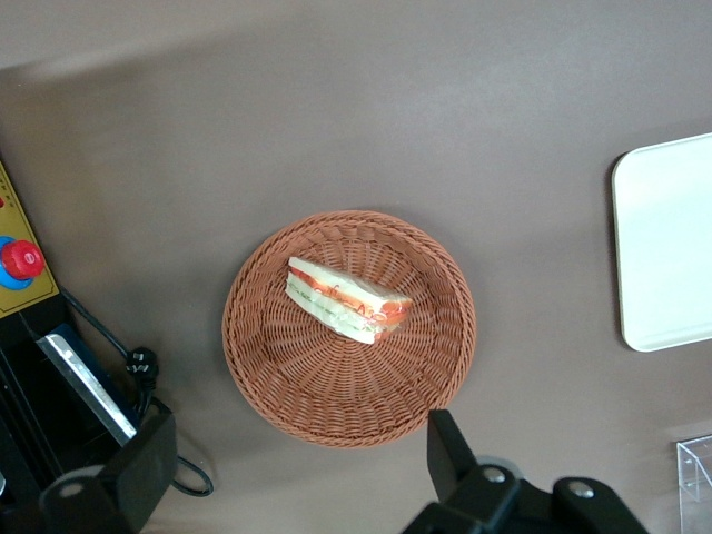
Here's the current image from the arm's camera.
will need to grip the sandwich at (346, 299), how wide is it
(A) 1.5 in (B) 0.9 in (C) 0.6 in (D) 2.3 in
(D)

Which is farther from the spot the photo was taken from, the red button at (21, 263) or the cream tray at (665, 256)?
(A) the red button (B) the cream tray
(B)

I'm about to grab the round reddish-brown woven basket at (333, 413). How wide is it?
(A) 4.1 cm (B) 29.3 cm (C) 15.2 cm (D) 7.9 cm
(B)

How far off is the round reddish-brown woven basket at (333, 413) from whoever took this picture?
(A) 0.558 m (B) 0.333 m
(A)

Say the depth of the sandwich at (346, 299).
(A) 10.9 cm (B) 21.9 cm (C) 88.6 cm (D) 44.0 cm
(D)

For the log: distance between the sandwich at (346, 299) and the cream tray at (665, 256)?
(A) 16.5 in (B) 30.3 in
(A)

